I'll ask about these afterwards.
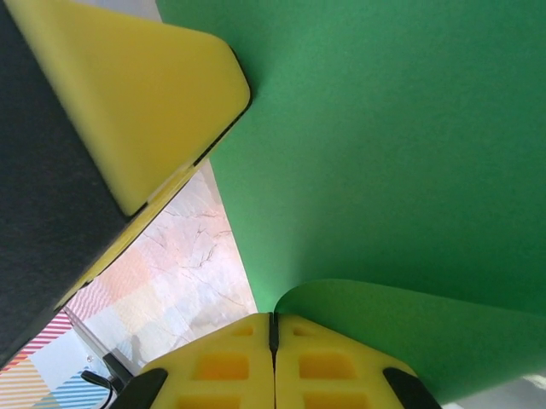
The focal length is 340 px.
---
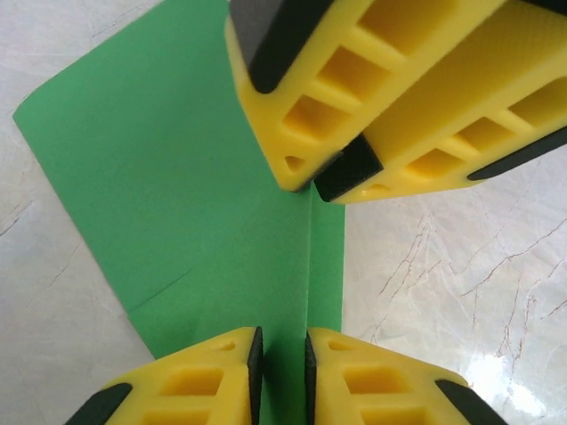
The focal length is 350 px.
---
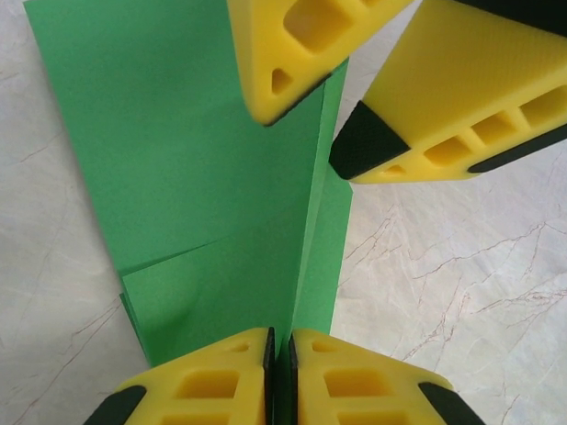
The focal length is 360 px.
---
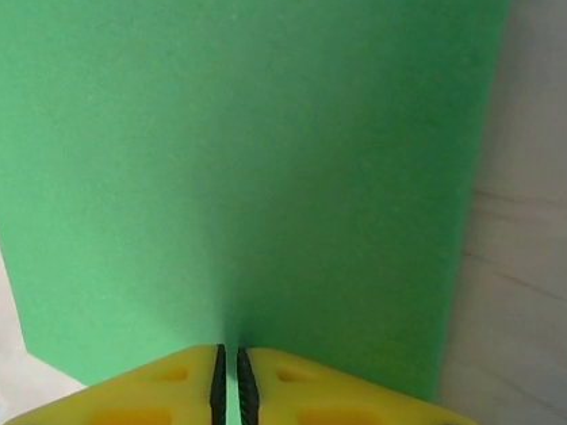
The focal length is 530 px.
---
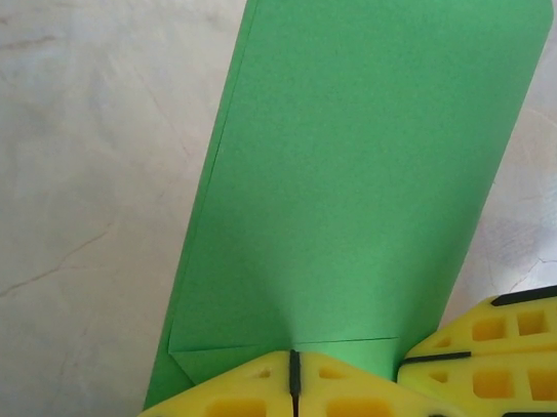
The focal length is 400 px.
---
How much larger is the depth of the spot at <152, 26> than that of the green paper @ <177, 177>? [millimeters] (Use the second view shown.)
~31 mm
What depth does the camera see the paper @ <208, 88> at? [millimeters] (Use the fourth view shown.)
~68 mm
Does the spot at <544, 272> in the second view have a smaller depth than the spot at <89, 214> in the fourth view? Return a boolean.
false
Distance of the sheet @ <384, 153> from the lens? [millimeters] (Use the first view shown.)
~63 mm
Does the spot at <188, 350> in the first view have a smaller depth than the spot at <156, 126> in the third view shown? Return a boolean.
true
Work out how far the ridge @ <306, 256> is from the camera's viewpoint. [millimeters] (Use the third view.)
~132 mm
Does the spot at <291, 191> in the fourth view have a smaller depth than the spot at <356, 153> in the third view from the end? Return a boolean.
true
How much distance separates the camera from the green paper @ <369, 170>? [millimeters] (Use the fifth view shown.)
~91 mm
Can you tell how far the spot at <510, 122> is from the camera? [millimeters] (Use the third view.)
~84 mm
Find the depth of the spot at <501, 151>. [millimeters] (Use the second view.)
~73 mm
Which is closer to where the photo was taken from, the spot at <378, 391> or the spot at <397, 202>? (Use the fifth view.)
the spot at <378, 391>
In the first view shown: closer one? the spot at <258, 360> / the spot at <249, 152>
the spot at <258, 360>
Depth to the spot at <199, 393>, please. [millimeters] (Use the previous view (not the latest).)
~73 mm
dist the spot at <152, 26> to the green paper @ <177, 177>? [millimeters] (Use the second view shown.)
~87 mm
